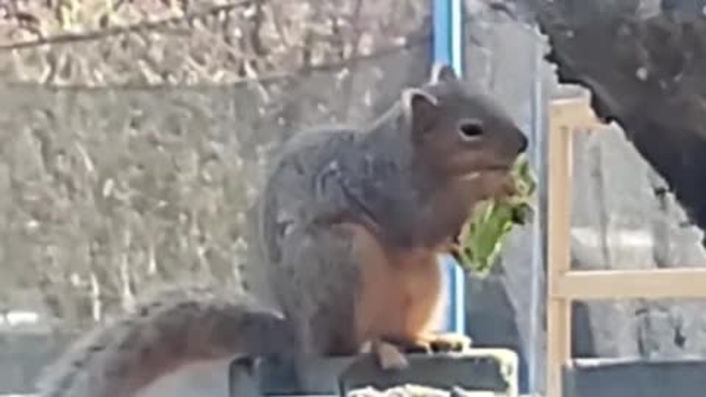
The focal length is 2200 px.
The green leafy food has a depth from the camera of 40.6 in.
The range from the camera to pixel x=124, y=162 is 42.9 in.
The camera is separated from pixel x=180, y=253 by 43.0 in.
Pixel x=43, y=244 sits 42.6 in from the camera.
